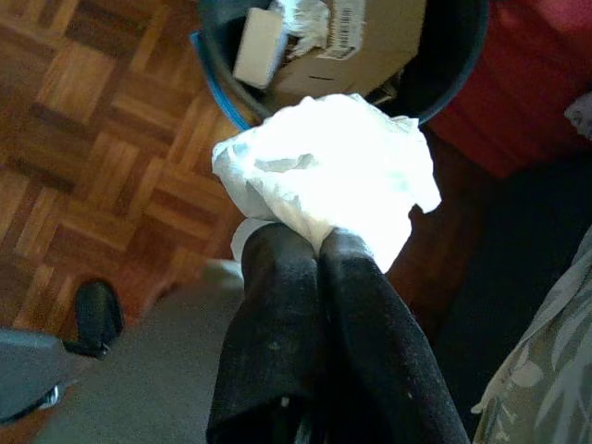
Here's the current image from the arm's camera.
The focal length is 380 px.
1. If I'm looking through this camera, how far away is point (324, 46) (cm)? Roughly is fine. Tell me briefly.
In camera coordinates, point (324, 46) has a depth of 53cm.
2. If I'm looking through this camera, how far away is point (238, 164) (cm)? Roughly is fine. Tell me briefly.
In camera coordinates, point (238, 164) has a depth of 9cm.
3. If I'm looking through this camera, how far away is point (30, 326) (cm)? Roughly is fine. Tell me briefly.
In camera coordinates, point (30, 326) has a depth of 63cm.
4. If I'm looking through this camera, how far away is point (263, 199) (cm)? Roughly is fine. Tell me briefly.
In camera coordinates, point (263, 199) has a depth of 9cm.
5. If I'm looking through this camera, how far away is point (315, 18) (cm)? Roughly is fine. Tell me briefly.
In camera coordinates, point (315, 18) has a depth of 54cm.
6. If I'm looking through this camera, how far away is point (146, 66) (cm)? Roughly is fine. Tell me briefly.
In camera coordinates, point (146, 66) has a depth of 65cm.
